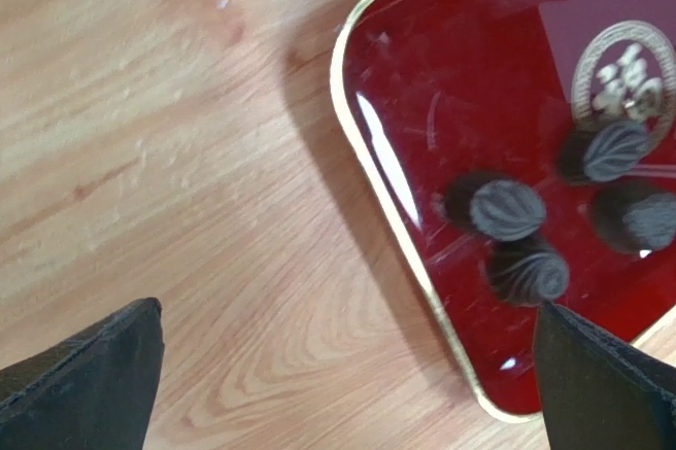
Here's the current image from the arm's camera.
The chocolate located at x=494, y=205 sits 23.2 centimeters from the camera.
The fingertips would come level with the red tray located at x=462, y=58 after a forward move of 11.7 centimeters.
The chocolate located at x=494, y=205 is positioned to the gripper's right.
